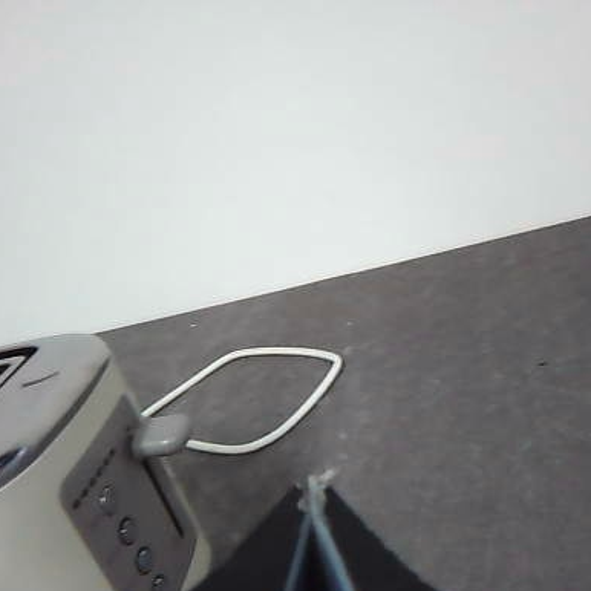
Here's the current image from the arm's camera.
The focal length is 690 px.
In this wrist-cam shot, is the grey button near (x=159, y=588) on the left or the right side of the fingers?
Left.
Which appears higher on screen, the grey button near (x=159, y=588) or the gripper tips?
The gripper tips.
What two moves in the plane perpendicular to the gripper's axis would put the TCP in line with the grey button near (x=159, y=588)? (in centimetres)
Left by 8.6 centimetres and down by 17.0 centimetres.
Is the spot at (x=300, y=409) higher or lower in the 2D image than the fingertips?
Higher.
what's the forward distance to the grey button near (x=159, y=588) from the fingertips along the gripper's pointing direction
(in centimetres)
18.3 centimetres.
